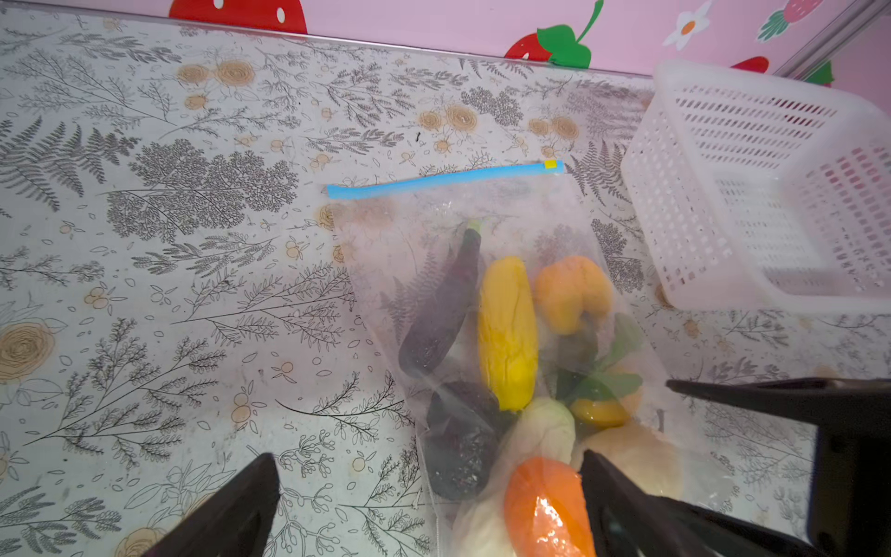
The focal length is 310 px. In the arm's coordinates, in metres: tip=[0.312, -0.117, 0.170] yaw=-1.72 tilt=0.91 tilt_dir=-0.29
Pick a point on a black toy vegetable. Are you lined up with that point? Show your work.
Black toy vegetable: at (437, 323)
Going straight down, the gripper lands at: (391, 456)
Gap right in the picture ≈ 0.037 m
Gap up in the picture ≈ 0.102 m
Picture right, in the arm's axes = (cos(yaw), sin(yaw)) = (cos(-1.72), sin(-1.72)) = (-0.149, -0.989)
Picture up, in the arm's axes = (-sin(yaw), cos(yaw)) = (0.989, -0.149)
Move = gap right × picture right + gap up × picture up = 0.037 × (-0.149, -0.989) + 0.102 × (0.989, -0.149) = (0.095, -0.052) m
Target = tip + move = (0.312, -0.117) + (0.095, -0.052) = (0.407, -0.169) m
Distance to move = √(0.095² + (-0.052)²) = 0.108 m
Lined up (within 0.02 m)? 0.108 ≥ 0.02, so no
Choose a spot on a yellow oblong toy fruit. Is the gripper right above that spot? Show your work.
Yellow oblong toy fruit: at (508, 333)
Going straight down, the gripper lands at: (391, 456)
Gap right in the picture ≈ 0.086 m
Gap up in the picture ≈ 0.082 m
Picture right, in the arm's axes = (cos(yaw), sin(yaw)) = (cos(-1.72), sin(-1.72)) = (-0.149, -0.989)
Picture up, in the arm's axes = (-sin(yaw), cos(yaw)) = (0.989, -0.149)
Move = gap right × picture right + gap up × picture up = 0.086 × (-0.149, -0.989) + 0.082 × (0.989, -0.149) = (0.068, -0.097) m
Target = tip + move = (0.312, -0.117) + (0.068, -0.097) = (0.380, -0.214) m
Distance to move = √(0.068² + (-0.097)²) = 0.118 m
Lined up (within 0.02 m)? 0.118 ≥ 0.02, so no
